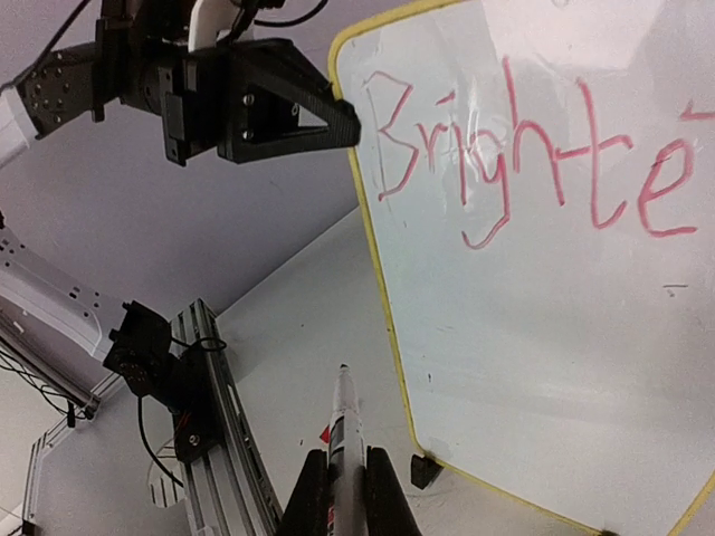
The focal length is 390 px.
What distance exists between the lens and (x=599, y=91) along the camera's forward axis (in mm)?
99

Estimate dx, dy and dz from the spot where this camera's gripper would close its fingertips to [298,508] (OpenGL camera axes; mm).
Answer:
(-12, 4, 28)

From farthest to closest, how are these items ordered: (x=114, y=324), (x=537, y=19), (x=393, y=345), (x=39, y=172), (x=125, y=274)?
(x=125, y=274) → (x=39, y=172) → (x=114, y=324) → (x=393, y=345) → (x=537, y=19)

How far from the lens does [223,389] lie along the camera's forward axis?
1.563 ft

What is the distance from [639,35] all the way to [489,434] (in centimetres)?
22.5

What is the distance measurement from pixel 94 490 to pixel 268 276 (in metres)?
0.47

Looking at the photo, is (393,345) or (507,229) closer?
(507,229)

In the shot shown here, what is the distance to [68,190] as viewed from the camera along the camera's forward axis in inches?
18.45

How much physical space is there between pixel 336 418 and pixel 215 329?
0.54 metres

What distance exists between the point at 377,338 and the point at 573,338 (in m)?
0.29

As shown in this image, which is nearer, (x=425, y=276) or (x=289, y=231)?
(x=425, y=276)

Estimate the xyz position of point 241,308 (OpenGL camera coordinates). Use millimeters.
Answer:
(-173, -64, -605)

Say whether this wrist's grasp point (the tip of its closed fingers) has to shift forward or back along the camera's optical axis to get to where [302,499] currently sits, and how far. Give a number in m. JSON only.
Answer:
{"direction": "back", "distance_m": 0.025}

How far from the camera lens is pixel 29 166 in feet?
1.40

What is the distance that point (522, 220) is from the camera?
0.14 metres

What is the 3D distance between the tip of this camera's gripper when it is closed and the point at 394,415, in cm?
26.9

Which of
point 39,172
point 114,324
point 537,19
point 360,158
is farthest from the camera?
point 39,172

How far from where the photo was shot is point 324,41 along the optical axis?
54.6 centimetres

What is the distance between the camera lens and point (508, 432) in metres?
0.20

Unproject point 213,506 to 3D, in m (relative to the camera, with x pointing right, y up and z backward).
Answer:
(-0.144, -0.254, -0.342)

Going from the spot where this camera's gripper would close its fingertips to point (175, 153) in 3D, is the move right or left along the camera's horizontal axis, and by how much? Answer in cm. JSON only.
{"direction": "left", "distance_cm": 10.2}

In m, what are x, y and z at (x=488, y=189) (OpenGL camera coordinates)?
(0.057, 0.033, -0.149)

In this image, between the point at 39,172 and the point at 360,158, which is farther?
the point at 39,172

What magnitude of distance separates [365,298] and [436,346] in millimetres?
268

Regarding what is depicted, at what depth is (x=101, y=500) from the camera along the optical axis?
419 mm

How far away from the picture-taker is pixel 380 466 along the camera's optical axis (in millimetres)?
80

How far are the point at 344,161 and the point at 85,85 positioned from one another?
18.68 inches
